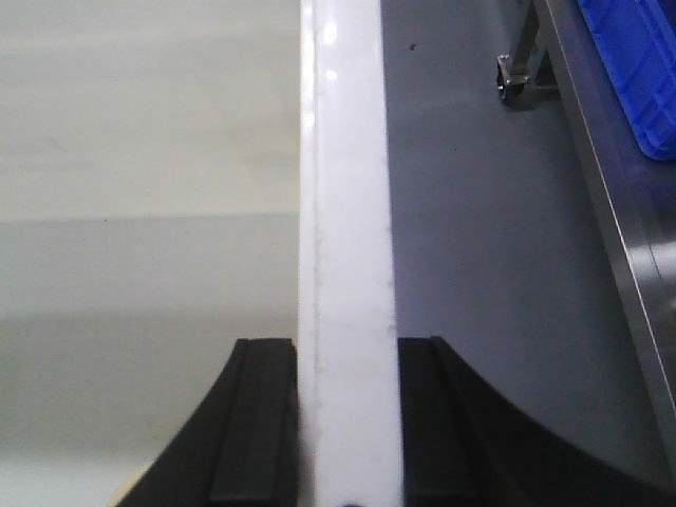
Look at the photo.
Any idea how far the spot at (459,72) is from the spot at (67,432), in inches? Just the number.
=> 53.4
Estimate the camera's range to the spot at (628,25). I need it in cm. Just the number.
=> 82.5
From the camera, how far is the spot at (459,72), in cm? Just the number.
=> 143.5
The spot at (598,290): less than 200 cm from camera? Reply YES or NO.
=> YES
